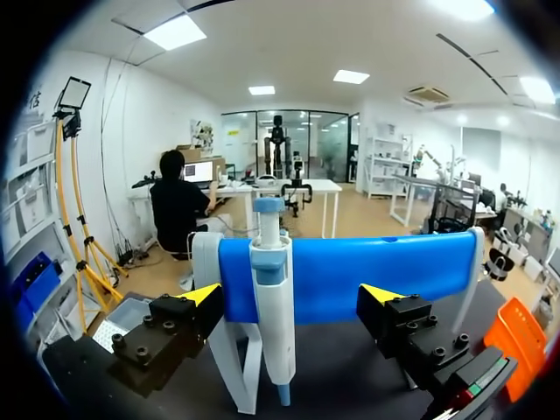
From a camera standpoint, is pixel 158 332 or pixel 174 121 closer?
pixel 158 332

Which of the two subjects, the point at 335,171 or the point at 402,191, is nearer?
the point at 402,191

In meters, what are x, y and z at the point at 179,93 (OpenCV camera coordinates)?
(-2.132, -2.459, 2.521)

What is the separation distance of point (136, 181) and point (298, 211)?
267.6 centimetres

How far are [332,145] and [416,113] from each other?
277.0 centimetres

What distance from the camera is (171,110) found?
244.7cm

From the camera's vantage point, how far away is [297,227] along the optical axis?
2612 mm

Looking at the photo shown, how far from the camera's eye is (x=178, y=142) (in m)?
2.883

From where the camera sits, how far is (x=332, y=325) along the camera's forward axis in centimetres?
33.6

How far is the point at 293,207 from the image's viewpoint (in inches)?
122.00

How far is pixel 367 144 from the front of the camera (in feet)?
12.972

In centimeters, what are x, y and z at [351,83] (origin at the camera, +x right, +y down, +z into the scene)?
(129.0, -283.0, 295.4)

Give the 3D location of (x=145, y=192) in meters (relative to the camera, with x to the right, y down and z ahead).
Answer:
(-1.532, -0.291, 1.534)

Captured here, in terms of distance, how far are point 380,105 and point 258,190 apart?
13.106 feet

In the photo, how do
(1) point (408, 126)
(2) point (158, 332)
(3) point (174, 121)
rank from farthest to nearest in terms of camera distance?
(1) point (408, 126), (3) point (174, 121), (2) point (158, 332)

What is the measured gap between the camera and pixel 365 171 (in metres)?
4.218

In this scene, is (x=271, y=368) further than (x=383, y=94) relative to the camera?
No

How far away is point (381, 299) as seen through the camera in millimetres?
83

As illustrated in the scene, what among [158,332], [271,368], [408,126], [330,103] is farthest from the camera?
[330,103]

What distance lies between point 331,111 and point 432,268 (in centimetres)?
587.0

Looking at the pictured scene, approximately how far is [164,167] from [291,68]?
2.914 m

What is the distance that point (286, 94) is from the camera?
13.190 feet

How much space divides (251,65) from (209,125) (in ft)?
7.318
